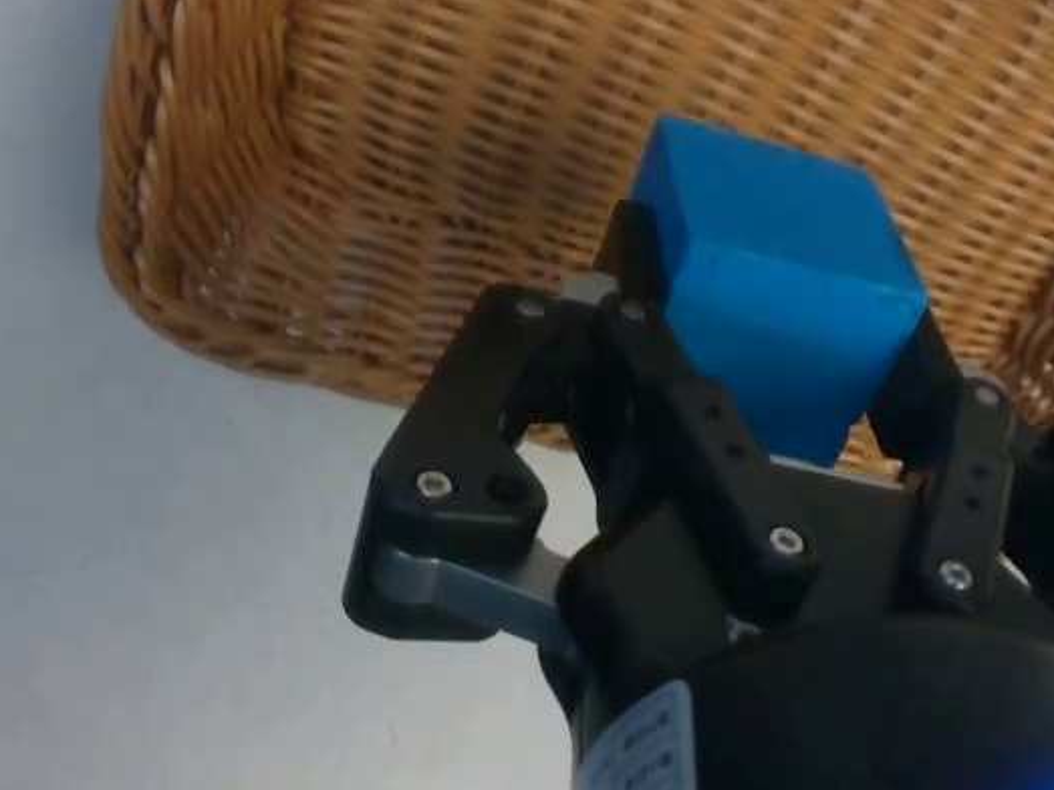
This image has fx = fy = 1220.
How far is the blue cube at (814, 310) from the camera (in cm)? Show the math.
Physical size: about 4.3 cm
Opposite edges: (666, 262), (906, 340)
Size in pixels = sqrt((906 - 666)^2 + (340 - 262)^2) = 252 px
Depth = focal length * physical size / size in pixels = 1220 * 4.3 / 252 = 20.8 cm
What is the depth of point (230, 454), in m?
0.410
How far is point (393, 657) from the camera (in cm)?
48.5
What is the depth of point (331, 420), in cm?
40.5
